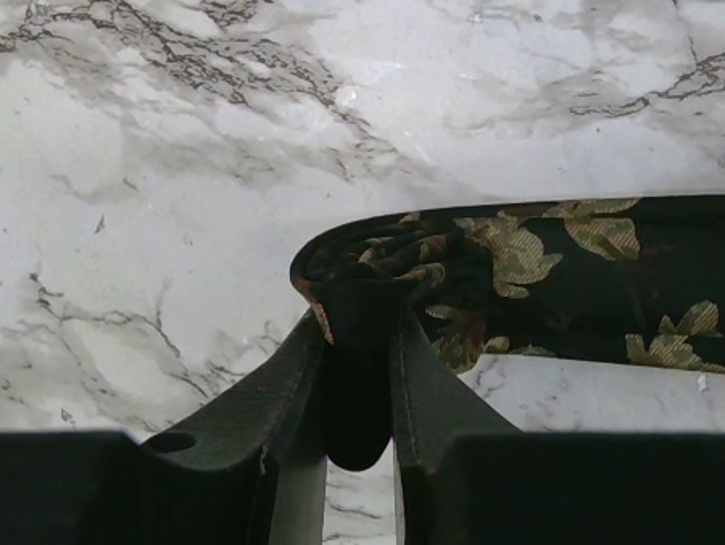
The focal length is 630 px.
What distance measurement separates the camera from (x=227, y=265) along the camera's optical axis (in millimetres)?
215

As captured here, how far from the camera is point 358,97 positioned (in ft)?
0.633

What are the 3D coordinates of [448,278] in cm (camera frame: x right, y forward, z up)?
(2.1, 15.6, -0.1)

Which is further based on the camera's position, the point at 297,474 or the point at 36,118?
the point at 36,118

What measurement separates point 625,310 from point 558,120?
57mm

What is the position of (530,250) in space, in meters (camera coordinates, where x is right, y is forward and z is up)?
(0.047, 0.174, 0.006)

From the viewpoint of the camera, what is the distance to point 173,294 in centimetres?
22.3

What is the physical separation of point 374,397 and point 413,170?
87 mm

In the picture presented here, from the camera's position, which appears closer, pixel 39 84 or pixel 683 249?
pixel 683 249

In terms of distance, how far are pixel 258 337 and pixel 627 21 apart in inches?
5.90

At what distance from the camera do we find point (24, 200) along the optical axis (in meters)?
0.234

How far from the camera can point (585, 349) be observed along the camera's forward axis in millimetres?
178

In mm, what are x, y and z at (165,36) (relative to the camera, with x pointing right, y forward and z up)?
(-65, 207, 78)

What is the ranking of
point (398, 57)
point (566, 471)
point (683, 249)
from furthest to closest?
1. point (398, 57)
2. point (683, 249)
3. point (566, 471)

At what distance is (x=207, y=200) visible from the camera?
21.3 centimetres

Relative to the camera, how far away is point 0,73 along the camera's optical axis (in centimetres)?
22.7

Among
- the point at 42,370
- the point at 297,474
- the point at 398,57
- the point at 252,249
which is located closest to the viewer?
the point at 297,474

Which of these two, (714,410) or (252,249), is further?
(252,249)

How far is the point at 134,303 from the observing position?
8.98 inches

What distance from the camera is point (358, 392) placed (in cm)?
12.7

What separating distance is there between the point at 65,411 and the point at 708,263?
22.6 cm

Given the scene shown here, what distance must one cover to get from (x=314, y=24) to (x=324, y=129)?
3.2cm

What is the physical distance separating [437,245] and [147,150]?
0.370ft
